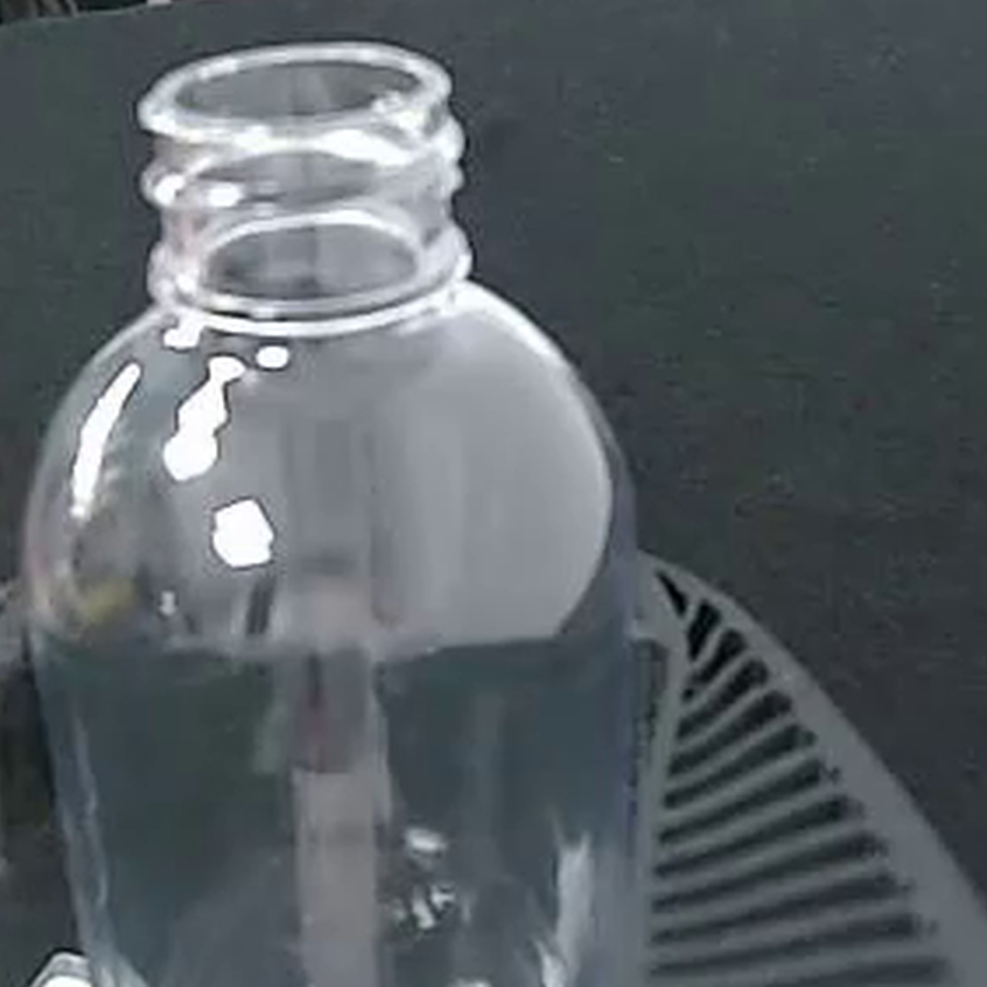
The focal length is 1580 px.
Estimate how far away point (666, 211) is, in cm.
36.4
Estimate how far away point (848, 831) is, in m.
0.093
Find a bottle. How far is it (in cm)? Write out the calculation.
Position in the image: (327, 537)
Endpoints: (33, 619), (631, 619)
Apparent span = 631 - 33 = 598 px
Real span ≈ 4.1 cm
Depth = focal length · real span / apparent span = 1580 · 4.1 / 598 = 10.8 cm
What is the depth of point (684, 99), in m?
0.397
